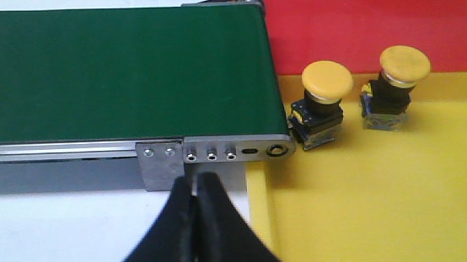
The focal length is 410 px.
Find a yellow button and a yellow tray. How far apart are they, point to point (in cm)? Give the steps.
Yellow button: at (327, 80), depth ~ 31.5 cm
Yellow tray: at (362, 212), depth ~ 32.5 cm
Difference in the image plane ~ 10.7 cm
Depth difference = 32.5 - 31.5 = 1.0 cm
Distance = sqrt(difference in the image plane**2 + depth difference**2) = sqrt(10.7**2 + 1.0**2) = 10.7 cm
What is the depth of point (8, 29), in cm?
36.9
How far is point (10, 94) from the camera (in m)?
0.320
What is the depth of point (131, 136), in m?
0.294
